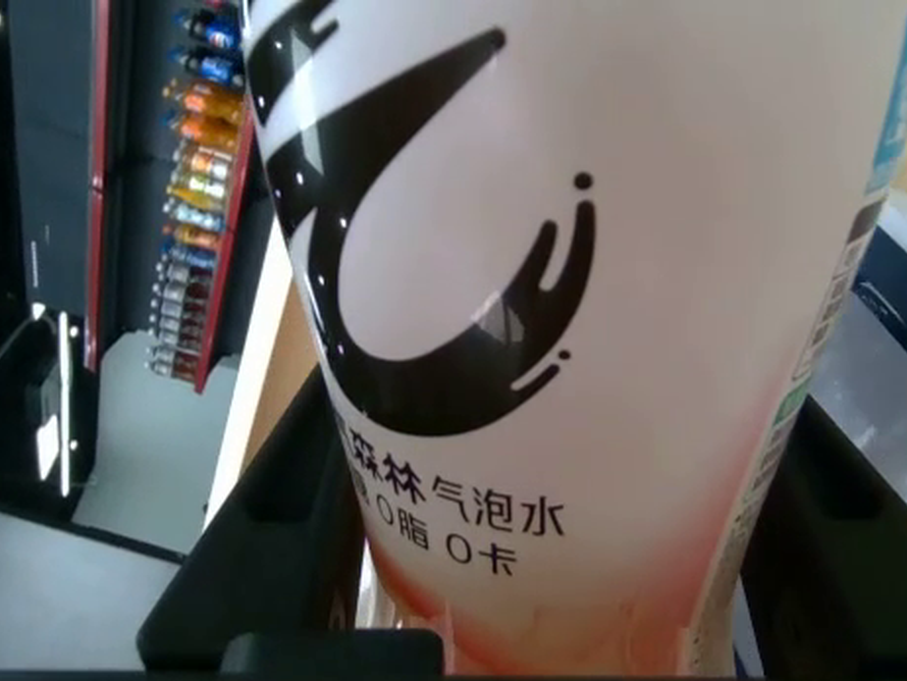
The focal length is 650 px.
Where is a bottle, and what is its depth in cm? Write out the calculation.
Location: (197, 128)
Opposite edges: (166, 120), (236, 139)
Size in pixels = sqrt((236 - 166)^2 + (139 - 120)^2) = 73 px
Real size ≈ 22.5 cm
Depth = focal length * real size / size in pixels = 650 * 22.5 / 73 = 200.3 cm
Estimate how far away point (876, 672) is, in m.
0.063
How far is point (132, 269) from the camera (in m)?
2.238
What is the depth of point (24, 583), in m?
0.611
